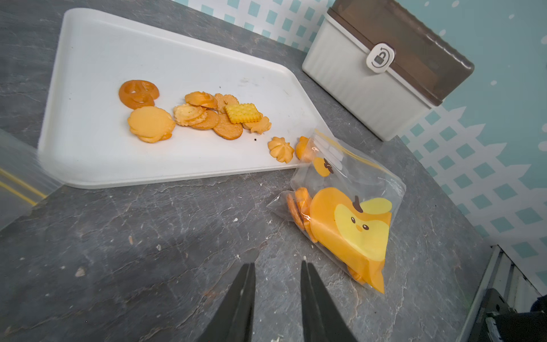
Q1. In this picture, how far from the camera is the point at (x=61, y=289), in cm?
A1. 12.1

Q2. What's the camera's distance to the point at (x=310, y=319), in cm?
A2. 7.5

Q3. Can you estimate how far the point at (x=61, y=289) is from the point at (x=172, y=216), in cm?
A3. 7.4

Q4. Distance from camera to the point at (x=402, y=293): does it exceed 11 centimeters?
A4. yes

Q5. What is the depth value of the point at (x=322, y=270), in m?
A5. 0.216

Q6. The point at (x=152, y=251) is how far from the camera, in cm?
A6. 15.4

